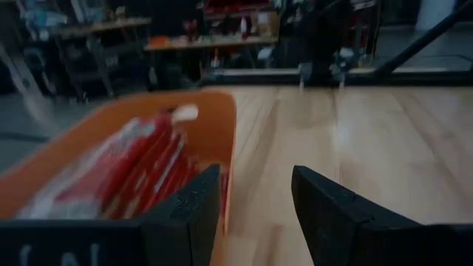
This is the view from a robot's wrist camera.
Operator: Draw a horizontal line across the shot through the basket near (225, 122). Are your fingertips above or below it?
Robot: below
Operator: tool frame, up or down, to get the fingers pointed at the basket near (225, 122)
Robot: down
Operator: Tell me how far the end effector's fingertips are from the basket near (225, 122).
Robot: ~24.9 centimetres
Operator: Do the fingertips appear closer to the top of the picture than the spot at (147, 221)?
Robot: yes
